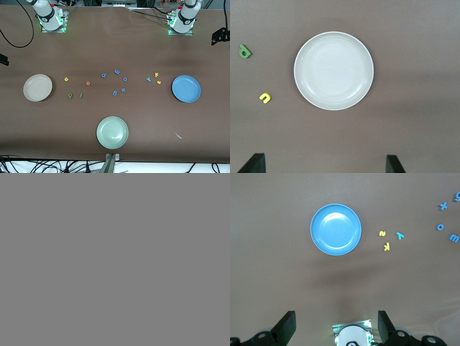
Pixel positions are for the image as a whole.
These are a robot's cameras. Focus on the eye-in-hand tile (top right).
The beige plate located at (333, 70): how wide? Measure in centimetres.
19.9 cm.
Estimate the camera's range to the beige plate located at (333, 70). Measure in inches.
20.9 in.
